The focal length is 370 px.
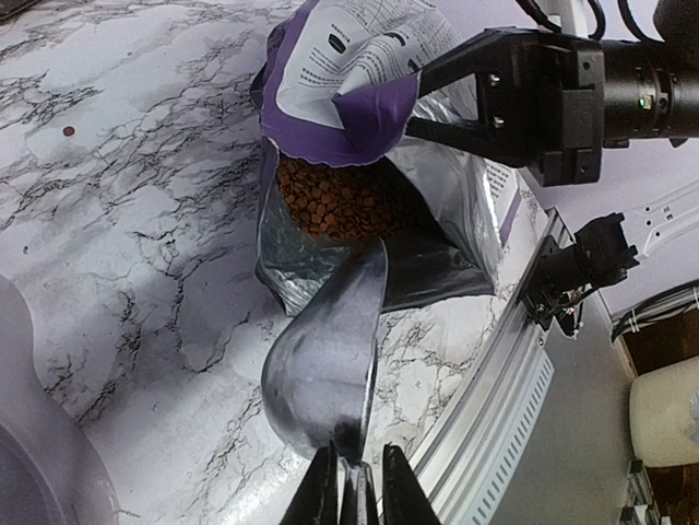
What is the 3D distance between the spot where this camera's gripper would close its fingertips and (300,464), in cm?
14.8

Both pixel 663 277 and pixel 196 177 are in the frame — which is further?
pixel 663 277

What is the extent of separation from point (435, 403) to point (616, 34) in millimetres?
649

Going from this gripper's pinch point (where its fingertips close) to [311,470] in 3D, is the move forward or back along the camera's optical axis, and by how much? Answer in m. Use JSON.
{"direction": "back", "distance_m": 0.018}

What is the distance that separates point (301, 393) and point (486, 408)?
11.47 inches

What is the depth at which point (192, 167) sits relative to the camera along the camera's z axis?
250 mm

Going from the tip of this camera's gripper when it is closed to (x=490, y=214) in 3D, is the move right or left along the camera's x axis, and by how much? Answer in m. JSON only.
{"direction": "right", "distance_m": 0.073}

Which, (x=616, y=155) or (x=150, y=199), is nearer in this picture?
(x=150, y=199)

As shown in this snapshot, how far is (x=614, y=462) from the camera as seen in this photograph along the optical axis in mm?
474

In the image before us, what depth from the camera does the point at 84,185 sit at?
0.20m

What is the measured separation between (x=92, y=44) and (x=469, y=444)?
0.50 meters

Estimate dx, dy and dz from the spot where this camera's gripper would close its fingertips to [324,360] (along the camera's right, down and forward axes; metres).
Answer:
(-0.010, -0.027, 0.011)

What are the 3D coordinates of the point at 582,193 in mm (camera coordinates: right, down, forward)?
(436, -148, 610)

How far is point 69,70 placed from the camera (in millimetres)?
209

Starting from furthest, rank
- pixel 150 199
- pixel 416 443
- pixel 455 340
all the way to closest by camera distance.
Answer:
1. pixel 455 340
2. pixel 416 443
3. pixel 150 199

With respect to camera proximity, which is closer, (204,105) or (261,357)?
(261,357)

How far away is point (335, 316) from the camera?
0.11 metres

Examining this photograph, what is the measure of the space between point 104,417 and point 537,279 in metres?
0.51

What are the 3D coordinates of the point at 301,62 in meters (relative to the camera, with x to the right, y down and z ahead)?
(-0.033, -0.125, 0.198)

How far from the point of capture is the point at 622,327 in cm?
62.5

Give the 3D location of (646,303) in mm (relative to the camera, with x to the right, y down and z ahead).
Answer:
(594, 69, 595)

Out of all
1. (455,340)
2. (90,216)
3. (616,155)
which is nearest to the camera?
(90,216)

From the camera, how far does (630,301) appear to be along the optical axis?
24.33 inches

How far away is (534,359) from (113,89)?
20.66 inches

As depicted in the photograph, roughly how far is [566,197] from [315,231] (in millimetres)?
581

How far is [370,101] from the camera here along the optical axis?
6.62 inches

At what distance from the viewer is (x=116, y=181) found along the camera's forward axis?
0.21 meters
